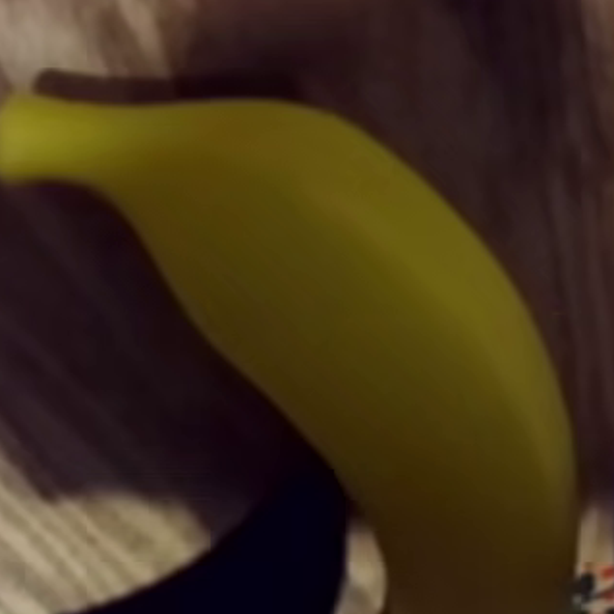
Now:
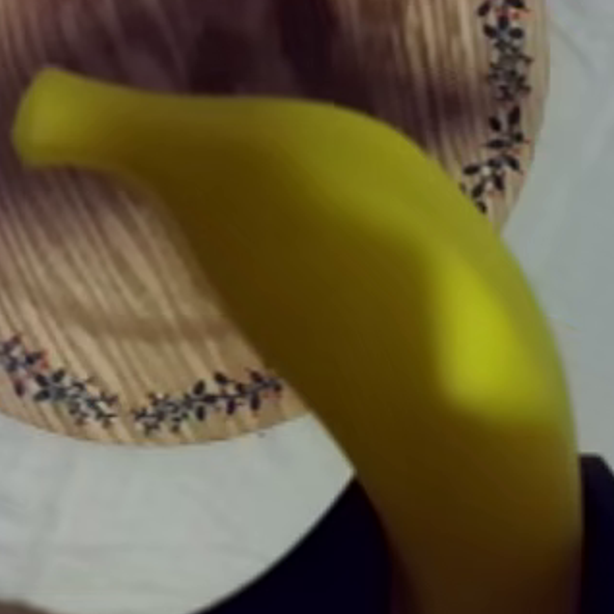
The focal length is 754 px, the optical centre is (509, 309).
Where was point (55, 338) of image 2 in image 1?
out of view
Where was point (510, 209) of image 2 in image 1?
out of view
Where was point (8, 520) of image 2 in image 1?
out of view
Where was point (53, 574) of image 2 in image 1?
out of view
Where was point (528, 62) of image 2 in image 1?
out of view
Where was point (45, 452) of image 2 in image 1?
out of view
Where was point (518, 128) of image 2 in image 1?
out of view
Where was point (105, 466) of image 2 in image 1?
out of view
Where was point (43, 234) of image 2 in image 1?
out of view
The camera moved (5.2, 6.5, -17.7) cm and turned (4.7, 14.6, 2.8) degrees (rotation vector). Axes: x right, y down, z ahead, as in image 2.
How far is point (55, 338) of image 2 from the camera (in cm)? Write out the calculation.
Match in image 1: out of view, so can't triangulate
Depth by eye ≈ 25.9 cm
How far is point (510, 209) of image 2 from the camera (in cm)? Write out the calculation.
Match in image 1: out of view, so can't triangulate
Depth by eye ≈ 33.7 cm
